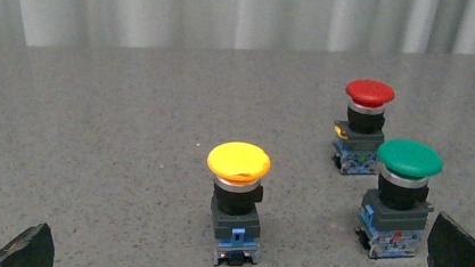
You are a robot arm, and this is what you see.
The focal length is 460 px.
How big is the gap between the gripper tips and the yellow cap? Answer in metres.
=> 0.172
